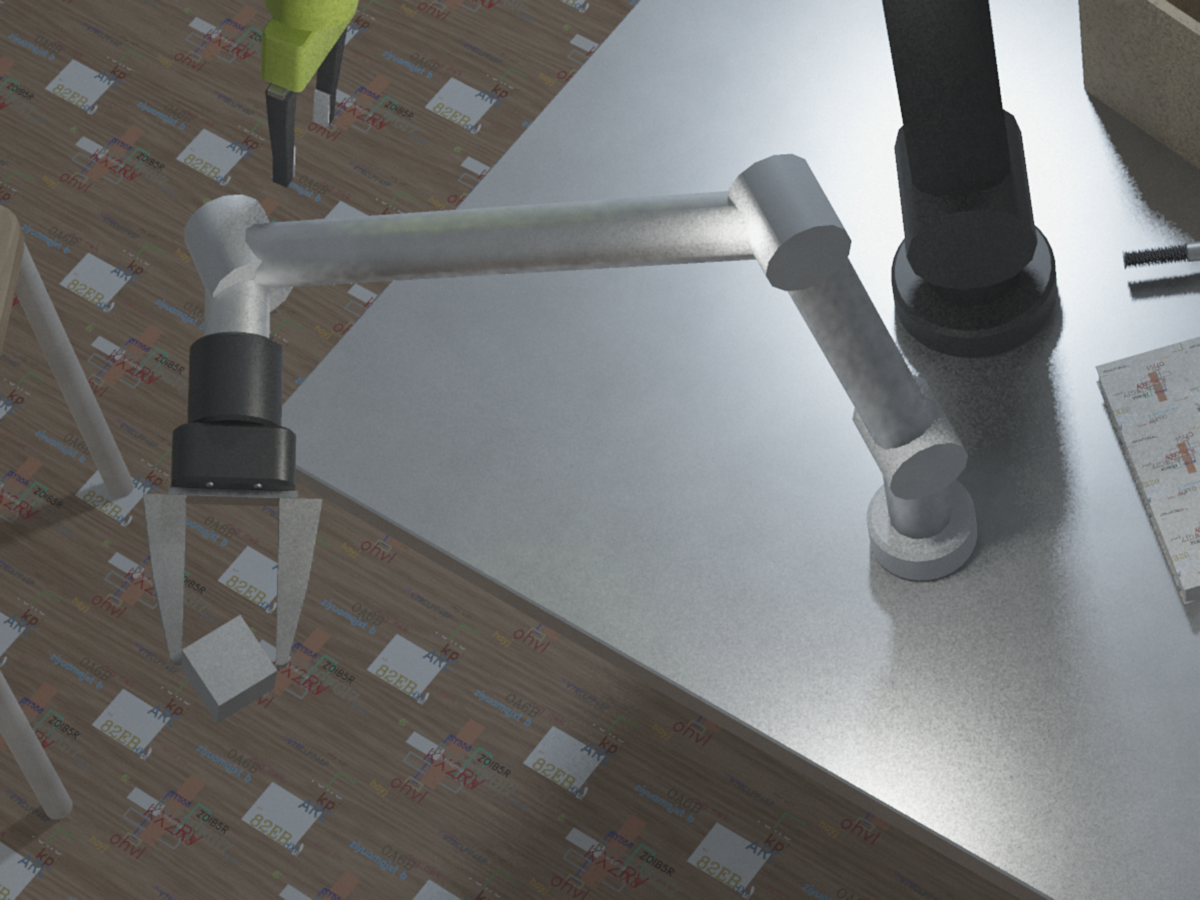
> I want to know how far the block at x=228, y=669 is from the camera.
The camera is 2.61 metres from the block at x=228, y=669.
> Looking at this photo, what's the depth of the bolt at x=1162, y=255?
Close to 2.94 metres.
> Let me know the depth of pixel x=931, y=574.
It's 2.82 metres away.
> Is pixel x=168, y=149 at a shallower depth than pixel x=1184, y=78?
no
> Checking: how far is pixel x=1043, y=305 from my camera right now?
Somewhere near 2.92 metres.
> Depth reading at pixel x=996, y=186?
The camera is 2.82 metres from pixel x=996, y=186.
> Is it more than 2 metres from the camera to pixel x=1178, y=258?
yes
